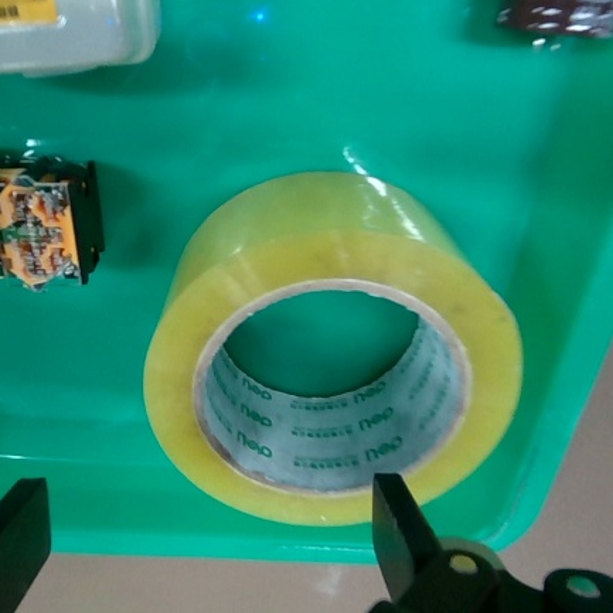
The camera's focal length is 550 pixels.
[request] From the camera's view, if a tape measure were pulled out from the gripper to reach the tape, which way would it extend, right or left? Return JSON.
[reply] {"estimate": "right"}
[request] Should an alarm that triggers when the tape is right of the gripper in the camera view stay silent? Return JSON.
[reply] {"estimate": "no"}
